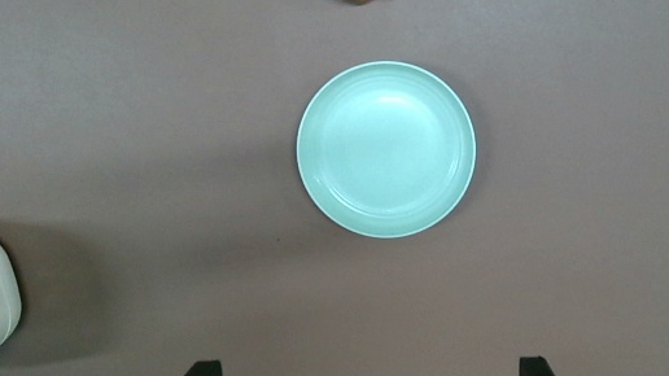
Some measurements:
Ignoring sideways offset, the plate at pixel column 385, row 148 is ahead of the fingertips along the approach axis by 420 mm.
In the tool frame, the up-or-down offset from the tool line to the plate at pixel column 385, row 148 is 37 mm up.
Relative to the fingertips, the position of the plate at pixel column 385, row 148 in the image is higher.
